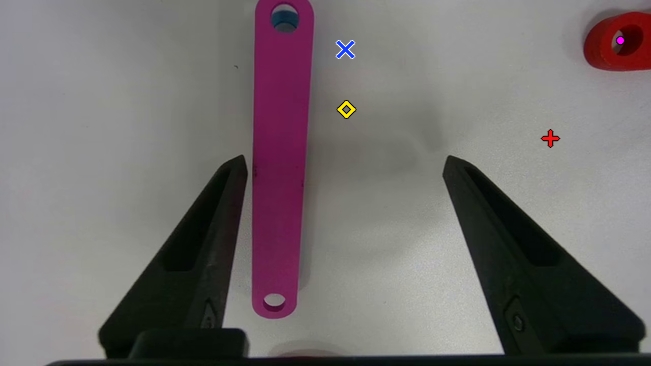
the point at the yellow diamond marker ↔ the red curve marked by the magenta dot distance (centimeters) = 10.3
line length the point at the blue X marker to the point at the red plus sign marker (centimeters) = 8.9
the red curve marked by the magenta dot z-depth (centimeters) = 11.9
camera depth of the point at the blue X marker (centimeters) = 12.5
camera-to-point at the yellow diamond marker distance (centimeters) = 13.1
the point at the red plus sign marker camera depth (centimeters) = 13.1
